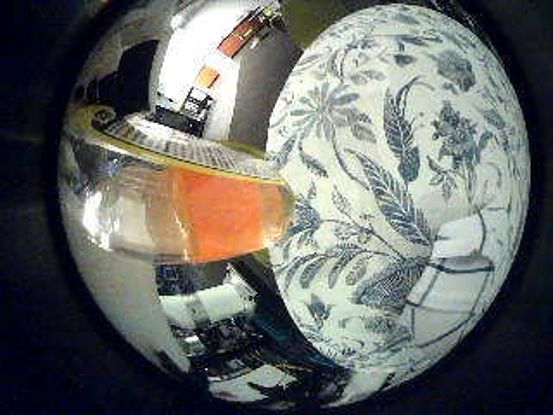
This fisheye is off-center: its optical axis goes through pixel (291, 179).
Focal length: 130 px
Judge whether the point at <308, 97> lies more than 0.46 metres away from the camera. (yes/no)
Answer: no
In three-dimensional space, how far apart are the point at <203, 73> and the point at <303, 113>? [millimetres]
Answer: 4292 millimetres
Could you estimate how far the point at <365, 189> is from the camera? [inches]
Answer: 4.9 inches
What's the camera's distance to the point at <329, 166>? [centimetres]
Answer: 15.0 centimetres
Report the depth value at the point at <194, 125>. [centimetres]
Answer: 271.3 centimetres
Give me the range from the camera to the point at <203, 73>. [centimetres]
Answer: 248.2 centimetres
